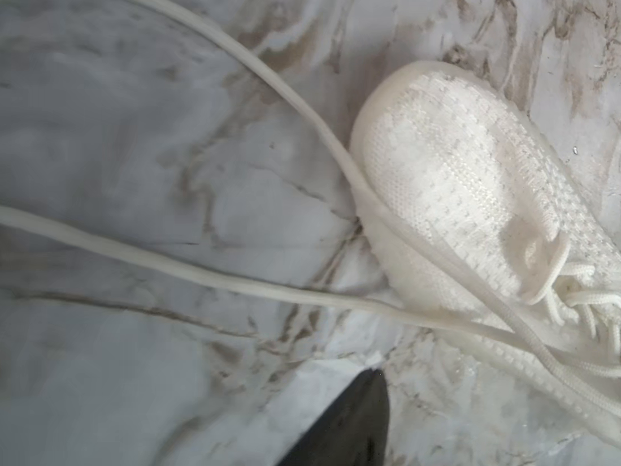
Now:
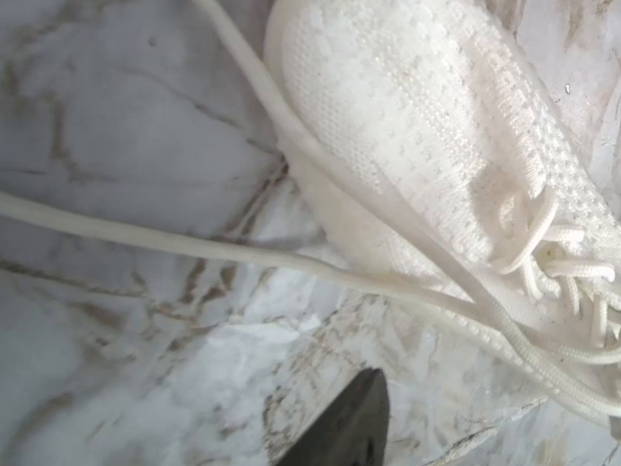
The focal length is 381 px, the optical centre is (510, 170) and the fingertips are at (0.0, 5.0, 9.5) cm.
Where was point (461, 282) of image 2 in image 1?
[498, 311]
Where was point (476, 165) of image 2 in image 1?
[504, 218]
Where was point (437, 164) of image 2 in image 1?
[473, 219]
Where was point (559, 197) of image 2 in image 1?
[571, 239]
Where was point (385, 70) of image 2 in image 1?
[434, 152]
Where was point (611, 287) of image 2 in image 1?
out of view
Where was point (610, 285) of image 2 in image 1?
[620, 311]
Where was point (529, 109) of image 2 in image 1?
[542, 171]
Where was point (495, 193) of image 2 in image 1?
[520, 239]
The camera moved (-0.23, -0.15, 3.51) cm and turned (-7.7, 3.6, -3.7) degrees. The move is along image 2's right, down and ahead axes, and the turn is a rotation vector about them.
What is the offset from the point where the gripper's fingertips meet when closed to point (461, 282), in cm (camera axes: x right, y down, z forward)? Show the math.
Match in image 1: (498, 311)
Lens distortion: small, but non-square pixels can throw off triangulation
Depth by eye: about 11.3 cm
Right of the camera: about -1.5 cm
Down from the camera: about 3.1 cm
Offset = (right, down, depth) - fingertips = (-1.5, 3.1, 11.3) - (0.0, 5.0, 9.5) = (-1.5, -1.9, 1.8) cm
Between the fingers? no
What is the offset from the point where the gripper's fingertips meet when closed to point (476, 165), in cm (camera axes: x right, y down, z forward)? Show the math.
Match in image 1: (504, 218)
Lens distortion: small
Corrected for the turn = (504, 218) rotated by (7.7, -3.6, 3.7) degrees = (479, 165)
Parallax in x = 479 - 476 = 3 px, too small to triangulate
Depth by eye: about 12.1 cm
Right of the camera = (x - centre x) * depth / focal length = (476 - 510) * 12.1 / 381 = -1.1 cm
Down from the camera = (y - centre y) * depth / focal length = (165 - 170) * 12.1 / 381 = -0.2 cm
Offset = (right, down, depth) - fingertips = (-1.1, -0.2, 12.1) - (0.0, 5.0, 9.5) = (-1.1, -5.2, 2.6) cm
Between the fingers? no
